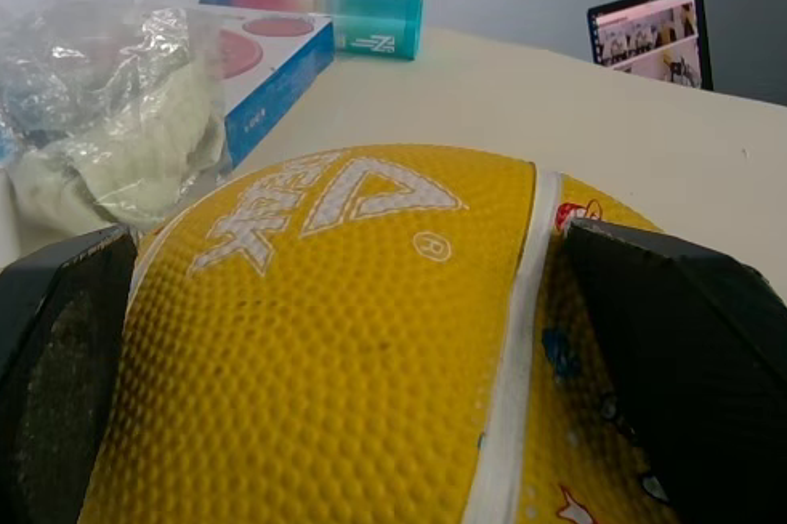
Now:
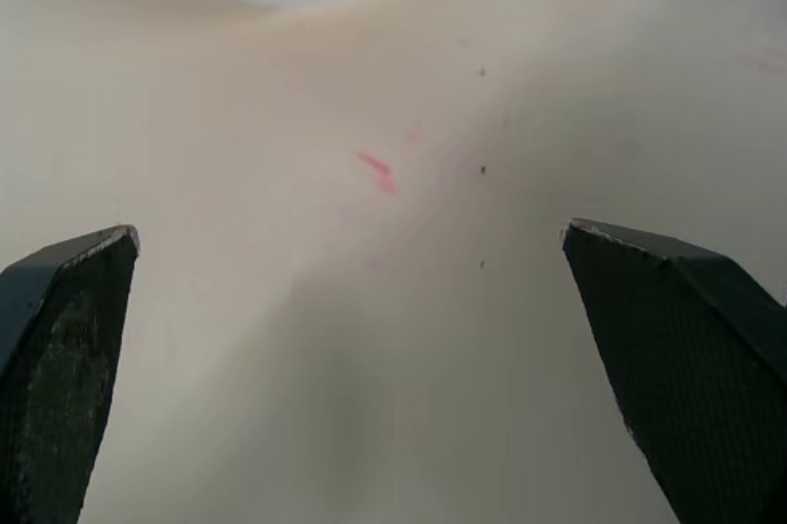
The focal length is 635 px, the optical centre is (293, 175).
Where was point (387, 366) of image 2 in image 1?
out of view
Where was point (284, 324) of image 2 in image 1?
out of view
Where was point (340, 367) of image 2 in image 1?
out of view
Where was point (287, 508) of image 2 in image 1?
out of view
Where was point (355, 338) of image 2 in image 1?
out of view
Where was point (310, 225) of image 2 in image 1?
out of view
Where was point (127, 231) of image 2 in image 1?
on the gripper
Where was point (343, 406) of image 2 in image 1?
out of view
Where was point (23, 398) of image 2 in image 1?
on the gripper
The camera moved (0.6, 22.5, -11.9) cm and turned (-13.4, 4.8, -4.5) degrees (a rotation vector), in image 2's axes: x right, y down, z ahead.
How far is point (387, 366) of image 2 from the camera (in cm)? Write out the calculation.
In image 1: out of view, so can't triangulate
Depth by eye: about 15.1 cm
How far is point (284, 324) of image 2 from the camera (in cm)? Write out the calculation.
In image 1: out of view, so can't triangulate
Depth by eye: about 15.9 cm
